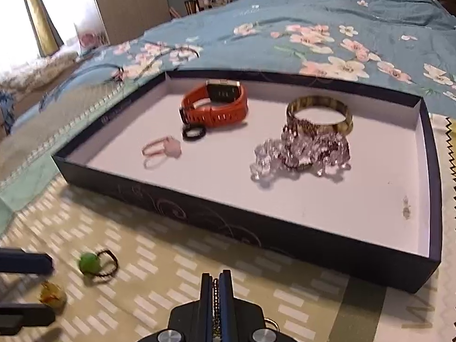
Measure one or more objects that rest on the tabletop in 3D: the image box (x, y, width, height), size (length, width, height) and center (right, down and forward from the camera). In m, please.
- shallow black box: [54, 70, 388, 223], [0.278, 0.078, 0.028], [-0.007, 0.005, 0.195] m

